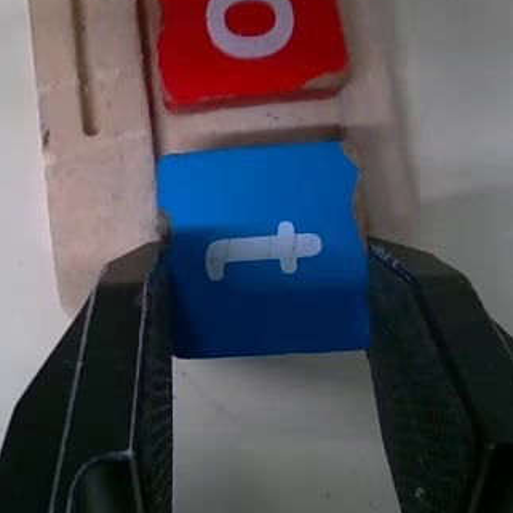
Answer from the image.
> Not the length, the width: how wide is the blue block @ (267, 262)? Round it.
3 centimeters
